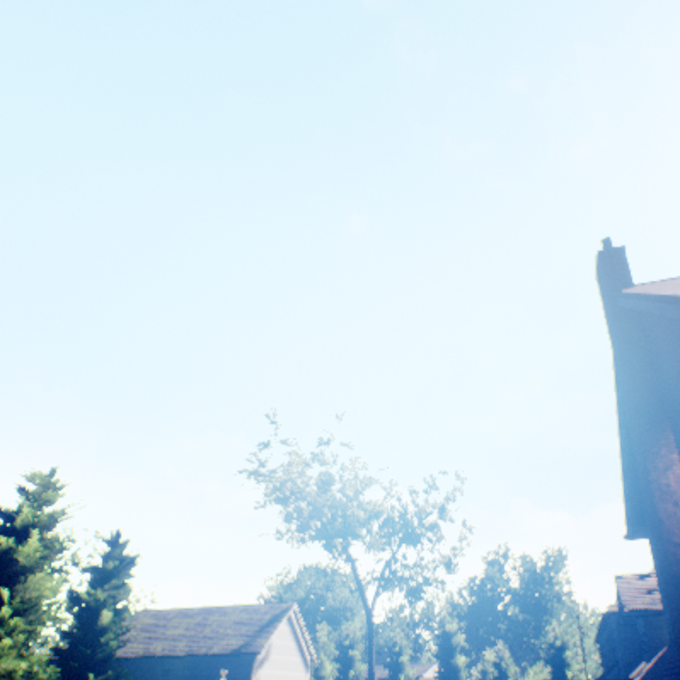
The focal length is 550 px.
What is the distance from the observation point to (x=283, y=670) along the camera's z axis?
43.2 metres

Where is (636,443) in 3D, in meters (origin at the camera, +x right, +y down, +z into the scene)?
(6.03, 2.14, 10.18)

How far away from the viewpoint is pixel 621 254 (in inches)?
486

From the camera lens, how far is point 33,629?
27.1 metres

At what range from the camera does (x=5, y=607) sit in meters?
25.5

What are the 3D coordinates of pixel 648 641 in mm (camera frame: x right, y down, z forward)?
(10917, 10692, 16782)

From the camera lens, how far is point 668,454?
9463 millimetres

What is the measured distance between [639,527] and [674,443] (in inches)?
221

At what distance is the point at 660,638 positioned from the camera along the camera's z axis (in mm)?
16703

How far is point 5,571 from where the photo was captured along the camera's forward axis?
2711 centimetres

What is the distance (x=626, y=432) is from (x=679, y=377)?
4.70 m

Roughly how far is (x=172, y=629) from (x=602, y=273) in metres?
47.9

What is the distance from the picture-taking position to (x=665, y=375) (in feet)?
31.9

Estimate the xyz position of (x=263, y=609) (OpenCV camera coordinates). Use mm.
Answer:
(-6523, 23895, 46188)

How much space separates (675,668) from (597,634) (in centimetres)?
3681

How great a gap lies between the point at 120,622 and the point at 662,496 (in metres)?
34.0

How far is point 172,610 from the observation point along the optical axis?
164ft

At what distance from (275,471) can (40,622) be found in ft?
64.7
